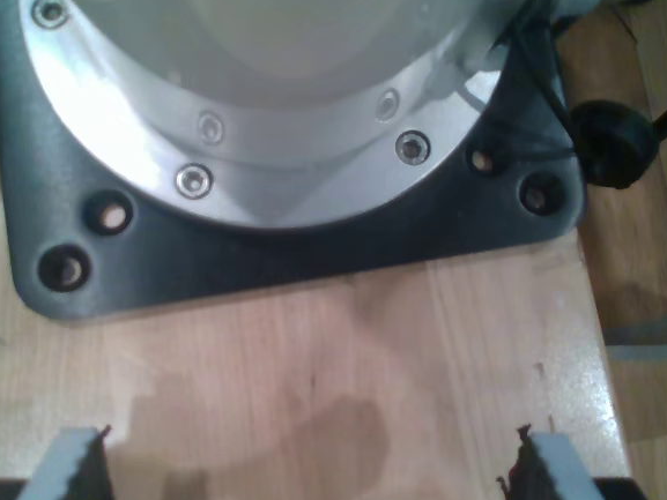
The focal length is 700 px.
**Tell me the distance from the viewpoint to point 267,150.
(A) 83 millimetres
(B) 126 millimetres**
(B)

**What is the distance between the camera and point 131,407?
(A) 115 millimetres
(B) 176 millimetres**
(B)

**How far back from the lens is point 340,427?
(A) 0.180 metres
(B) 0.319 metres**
(A)

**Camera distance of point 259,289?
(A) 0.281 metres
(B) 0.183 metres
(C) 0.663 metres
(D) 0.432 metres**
(B)

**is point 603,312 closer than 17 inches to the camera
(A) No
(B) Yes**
(A)

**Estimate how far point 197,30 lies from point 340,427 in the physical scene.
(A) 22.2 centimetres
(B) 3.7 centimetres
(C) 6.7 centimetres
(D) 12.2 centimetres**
(D)

